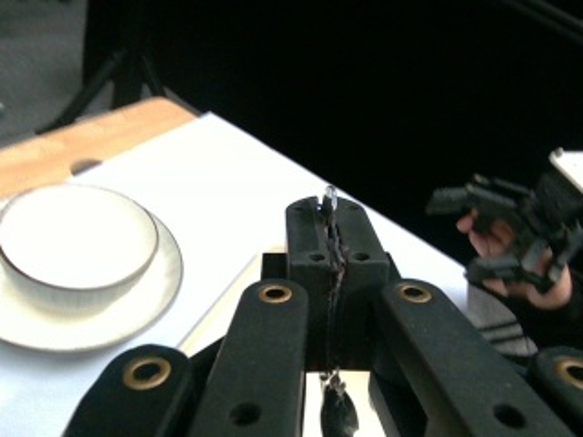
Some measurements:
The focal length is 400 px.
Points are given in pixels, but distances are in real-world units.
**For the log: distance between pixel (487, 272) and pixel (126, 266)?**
305 millimeters

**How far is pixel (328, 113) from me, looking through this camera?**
1254 millimeters

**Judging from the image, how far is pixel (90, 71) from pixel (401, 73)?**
1131 millimeters

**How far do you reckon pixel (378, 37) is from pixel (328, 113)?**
261 millimeters

